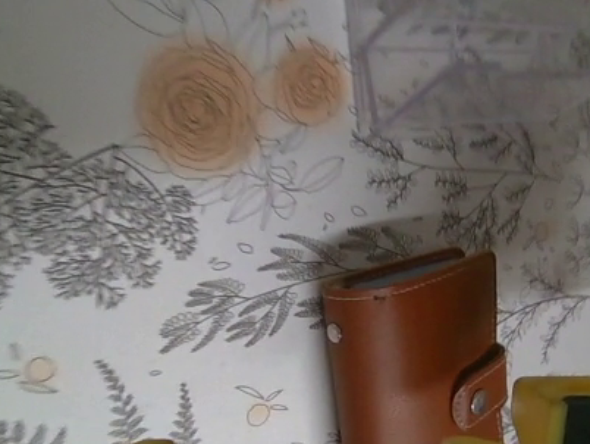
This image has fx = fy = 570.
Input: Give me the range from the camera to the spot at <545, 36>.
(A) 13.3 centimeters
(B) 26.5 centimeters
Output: (B)
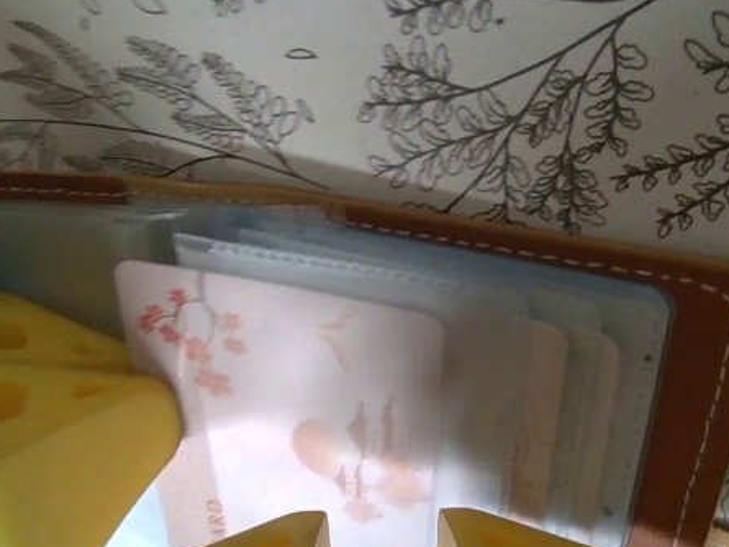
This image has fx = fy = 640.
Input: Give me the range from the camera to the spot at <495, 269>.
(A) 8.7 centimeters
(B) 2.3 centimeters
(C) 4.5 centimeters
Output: (A)
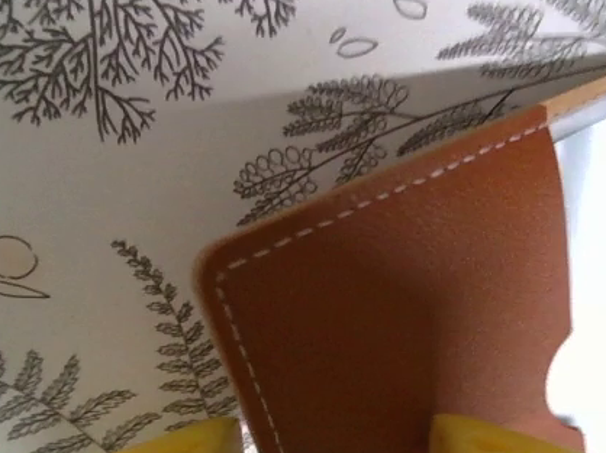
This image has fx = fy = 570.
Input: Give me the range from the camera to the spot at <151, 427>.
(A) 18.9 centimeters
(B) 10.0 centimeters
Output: (B)
